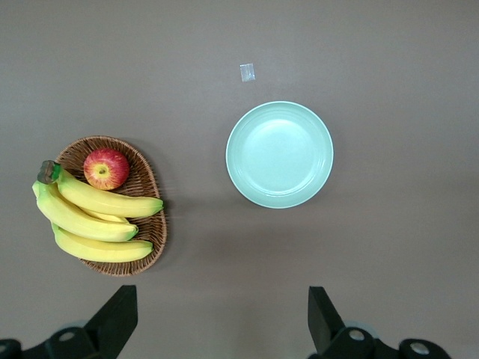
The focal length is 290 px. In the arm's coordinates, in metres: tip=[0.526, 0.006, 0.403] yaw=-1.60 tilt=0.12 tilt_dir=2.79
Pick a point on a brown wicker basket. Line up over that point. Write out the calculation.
Brown wicker basket: at (150, 179)
Where the gripper would land: (244, 173)
Offset right in the image ≈ -0.176 m
Offset up in the image ≈ -0.006 m
Image right, in the arm's axes = (cos(yaw), sin(yaw)) = (cos(-1.60), sin(-1.60)) = (-0.029, -1.000)
Image up, in the arm's axes = (-sin(yaw), cos(yaw)) = (1.000, -0.029)
Move = offset right · image right + offset up · image up = -0.176 · (-0.029, -1.000) + (-0.006) · (1.000, -0.029) = (-0.001, 0.176) m
Goal = tip + move = (0.526, 0.006) + (-0.001, 0.176) = (0.525, 0.182) m
Length of the move = √((-0.001)² + 0.176²) = 0.176 m
Already lined up (within 0.02 m)? 0.176 ≥ 0.02, so no
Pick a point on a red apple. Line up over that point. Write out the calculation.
Red apple: at (105, 168)
Where the gripper would land: (244, 173)
Offset right in the image ≈ -0.237 m
Offset up in the image ≈ 0.022 m
Image right, in the arm's axes = (cos(yaw), sin(yaw)) = (cos(-1.60), sin(-1.60)) = (-0.029, -1.000)
Image up, in the arm's axes = (-sin(yaw), cos(yaw)) = (1.000, -0.029)
Move = offset right · image right + offset up · image up = -0.237 · (-0.029, -1.000) + 0.022 · (1.000, -0.029) = (0.029, 0.236) m
Goal = tip + move = (0.526, 0.006) + (0.029, 0.236) = (0.555, 0.242) m
Length of the move = √(0.029² + 0.236²) = 0.238 m
Already lined up (within 0.02 m)? 0.238 ≥ 0.02, so no
